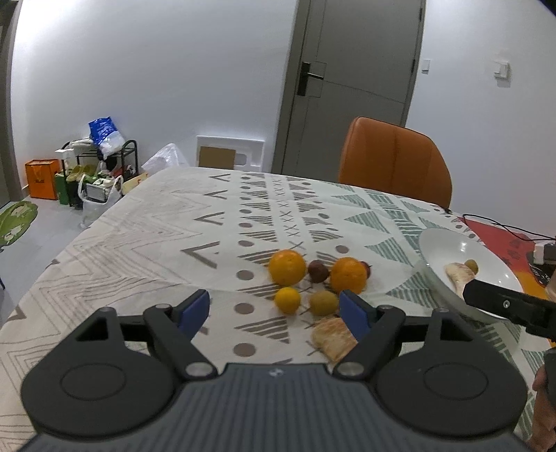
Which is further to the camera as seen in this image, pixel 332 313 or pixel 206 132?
pixel 206 132

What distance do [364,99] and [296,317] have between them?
5.662 feet

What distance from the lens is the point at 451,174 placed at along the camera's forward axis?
1145 millimetres

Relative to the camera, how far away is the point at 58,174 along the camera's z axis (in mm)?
1498

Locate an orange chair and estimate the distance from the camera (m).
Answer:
(394,158), 0.818 m

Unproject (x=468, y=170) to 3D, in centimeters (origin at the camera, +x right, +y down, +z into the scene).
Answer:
(96.7, -30.7, 100.4)

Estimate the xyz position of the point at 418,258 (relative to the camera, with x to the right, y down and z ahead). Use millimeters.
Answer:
(221, 41, 355)

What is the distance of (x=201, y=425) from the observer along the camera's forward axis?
4.0 cm

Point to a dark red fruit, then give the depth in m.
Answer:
(318,271), 0.278 m

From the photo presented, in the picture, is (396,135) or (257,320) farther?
(396,135)

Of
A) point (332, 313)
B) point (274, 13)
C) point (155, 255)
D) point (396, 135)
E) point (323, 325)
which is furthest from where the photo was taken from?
point (274, 13)

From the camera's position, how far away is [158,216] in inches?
13.79

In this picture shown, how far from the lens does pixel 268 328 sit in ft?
0.735

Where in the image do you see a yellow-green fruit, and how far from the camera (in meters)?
[324, 304], 0.238 meters

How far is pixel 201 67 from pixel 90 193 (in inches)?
43.41

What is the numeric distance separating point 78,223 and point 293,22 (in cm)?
202.9

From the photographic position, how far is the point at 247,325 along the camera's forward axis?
0.224 metres

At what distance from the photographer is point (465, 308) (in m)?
0.233

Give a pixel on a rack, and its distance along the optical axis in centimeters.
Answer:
(100, 166), 151.5 centimeters

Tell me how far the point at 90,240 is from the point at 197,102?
155.0 centimetres

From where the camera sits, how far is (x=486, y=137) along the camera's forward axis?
2.804ft
